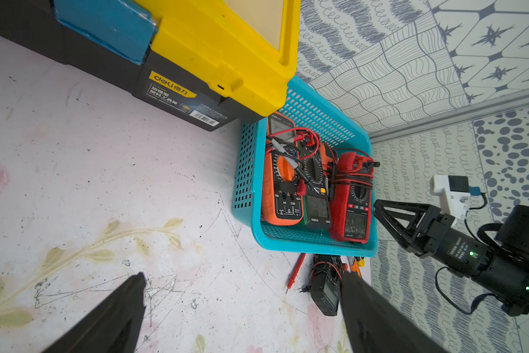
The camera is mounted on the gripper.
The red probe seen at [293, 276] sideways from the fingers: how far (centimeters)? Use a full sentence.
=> The off-center distance of the red probe seen at [293, 276] from the gripper centerline is 9.9 cm to the right.
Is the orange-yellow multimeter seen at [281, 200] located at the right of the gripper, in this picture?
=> yes
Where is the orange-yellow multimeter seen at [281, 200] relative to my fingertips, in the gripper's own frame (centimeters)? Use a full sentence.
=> Move 5.5 cm to the right, 8.7 cm down and 18.9 cm forward.
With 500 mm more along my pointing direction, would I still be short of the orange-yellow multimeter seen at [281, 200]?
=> no
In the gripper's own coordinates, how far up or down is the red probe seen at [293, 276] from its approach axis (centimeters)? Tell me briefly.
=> The gripper should go 27.3 cm down.
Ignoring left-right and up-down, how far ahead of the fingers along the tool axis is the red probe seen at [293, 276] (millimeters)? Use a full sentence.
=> Ignoring sideways offset, the red probe seen at [293, 276] is ahead of the fingertips along the gripper's pointing direction by 213 mm.
